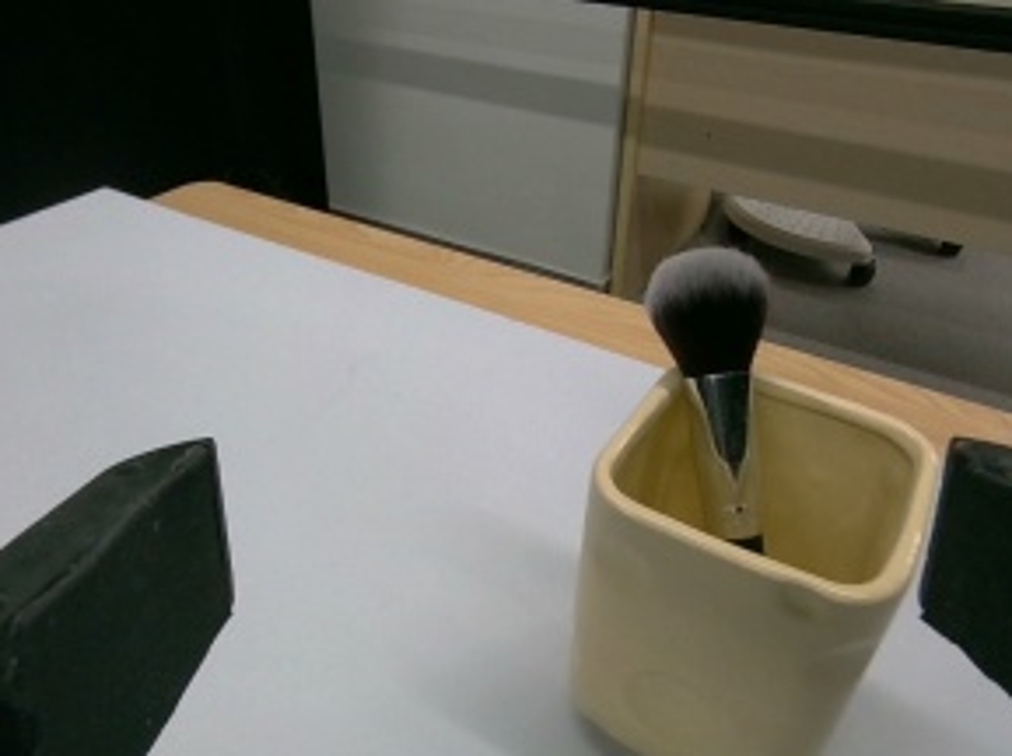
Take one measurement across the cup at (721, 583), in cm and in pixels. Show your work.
Actual size ≈ 12.5 cm
Endpoints: (634, 750), (821, 394)
Size in the image = sqrt((821 - 634)^2 + (750 - 394)^2) = 402 px
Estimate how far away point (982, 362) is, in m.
1.52
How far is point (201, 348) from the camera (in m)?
0.44
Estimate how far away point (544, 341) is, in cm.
45.5
